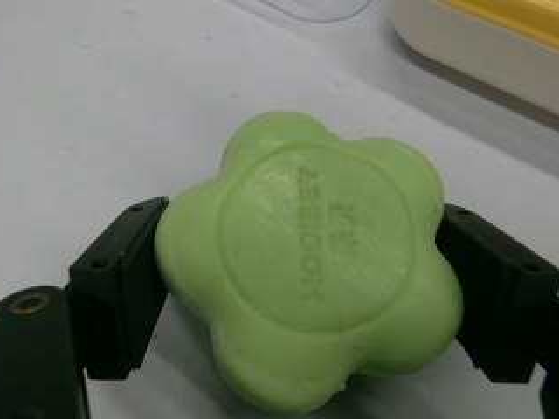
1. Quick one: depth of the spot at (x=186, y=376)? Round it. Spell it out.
four inches
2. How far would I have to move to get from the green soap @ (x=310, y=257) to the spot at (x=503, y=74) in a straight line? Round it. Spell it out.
four inches
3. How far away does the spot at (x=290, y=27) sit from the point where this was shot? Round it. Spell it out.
six inches
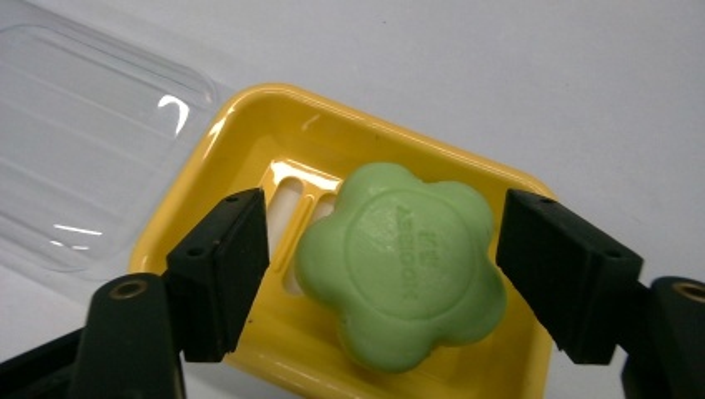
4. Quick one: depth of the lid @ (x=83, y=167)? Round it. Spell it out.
six inches
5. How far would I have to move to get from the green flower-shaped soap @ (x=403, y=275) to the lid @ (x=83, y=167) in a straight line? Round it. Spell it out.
six inches
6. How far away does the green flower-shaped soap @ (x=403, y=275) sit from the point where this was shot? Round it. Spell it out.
four inches
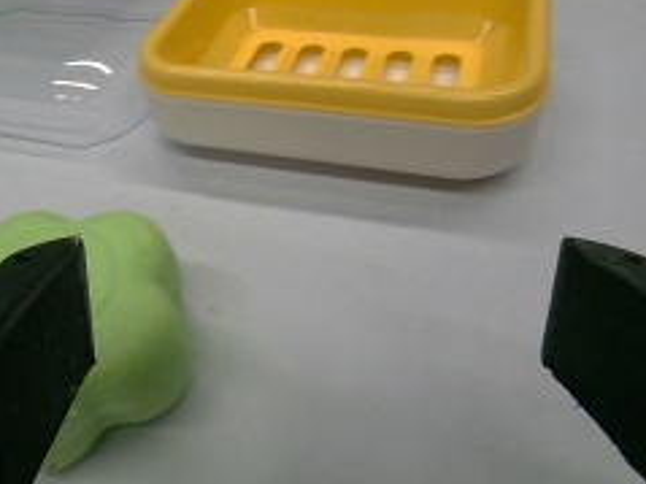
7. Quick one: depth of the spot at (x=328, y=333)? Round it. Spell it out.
six inches
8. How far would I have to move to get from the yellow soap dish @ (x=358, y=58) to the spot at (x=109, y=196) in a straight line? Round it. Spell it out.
four inches
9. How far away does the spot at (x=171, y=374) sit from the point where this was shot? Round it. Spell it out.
five inches
